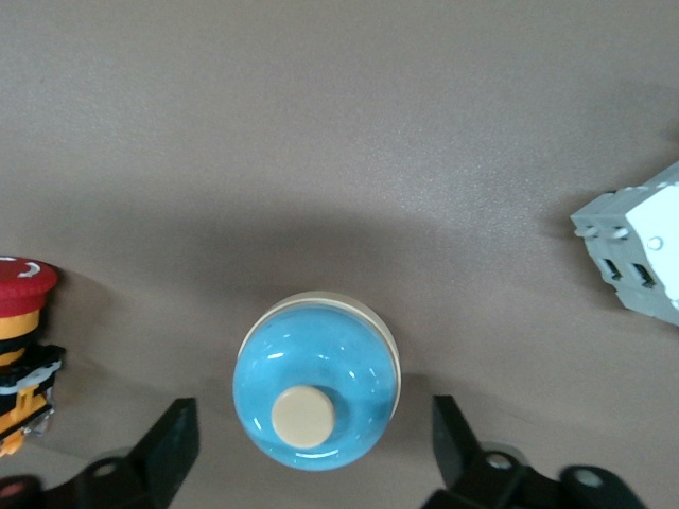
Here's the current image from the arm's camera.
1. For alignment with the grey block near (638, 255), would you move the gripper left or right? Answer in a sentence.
In this image, the grey block near (638, 255) sits on the gripper's right.
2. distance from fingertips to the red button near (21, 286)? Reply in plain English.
Straight-line range from the fingertips to the red button near (21, 286): 0.117 m.
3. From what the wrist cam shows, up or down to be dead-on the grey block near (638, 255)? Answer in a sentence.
For pointing at the grey block near (638, 255), the required shift in the wrist image is up.
